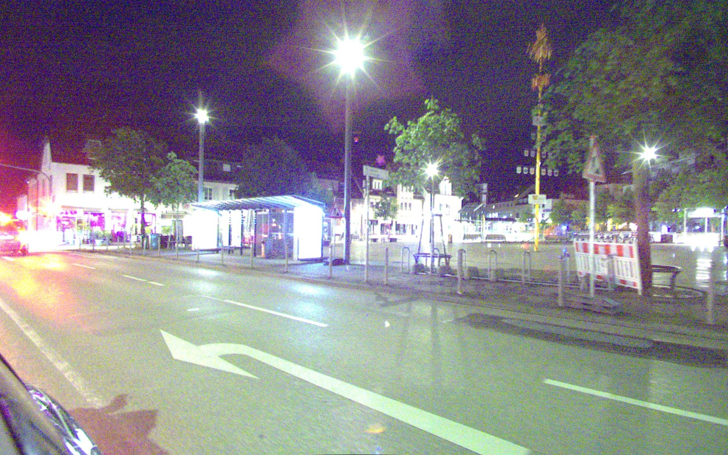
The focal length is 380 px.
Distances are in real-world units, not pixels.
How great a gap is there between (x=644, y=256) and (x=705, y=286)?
7.84 feet

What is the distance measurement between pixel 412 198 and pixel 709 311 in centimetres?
5282

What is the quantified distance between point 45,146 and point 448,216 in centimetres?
5318

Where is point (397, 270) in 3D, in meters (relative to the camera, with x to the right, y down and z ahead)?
(1.30, 1.40, 12.37)

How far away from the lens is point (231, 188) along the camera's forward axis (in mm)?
41801

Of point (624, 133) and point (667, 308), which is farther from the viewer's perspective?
point (624, 133)

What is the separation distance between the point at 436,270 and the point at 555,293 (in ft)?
12.8

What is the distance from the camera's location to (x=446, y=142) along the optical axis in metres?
12.2

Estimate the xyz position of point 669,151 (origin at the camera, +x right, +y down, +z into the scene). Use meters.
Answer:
(7.22, -1.69, 8.78)

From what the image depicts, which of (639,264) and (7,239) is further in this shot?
(7,239)

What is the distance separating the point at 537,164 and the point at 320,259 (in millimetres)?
15575

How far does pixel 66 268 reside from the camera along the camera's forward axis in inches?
556

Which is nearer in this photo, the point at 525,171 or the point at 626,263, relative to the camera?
the point at 626,263

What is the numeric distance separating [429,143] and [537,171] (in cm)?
1443

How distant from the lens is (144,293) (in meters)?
8.55

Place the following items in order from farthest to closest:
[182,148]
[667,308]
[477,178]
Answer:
[182,148]
[477,178]
[667,308]

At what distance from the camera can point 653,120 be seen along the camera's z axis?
24.8ft

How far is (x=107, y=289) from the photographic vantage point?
29.4 feet

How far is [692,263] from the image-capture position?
14749mm

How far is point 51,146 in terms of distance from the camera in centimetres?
3318

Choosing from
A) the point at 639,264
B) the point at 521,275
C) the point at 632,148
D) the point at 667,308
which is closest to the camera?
the point at 667,308

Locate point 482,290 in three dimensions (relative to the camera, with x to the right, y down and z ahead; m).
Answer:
(2.83, 1.42, 8.60)

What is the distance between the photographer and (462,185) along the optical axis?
12417 millimetres
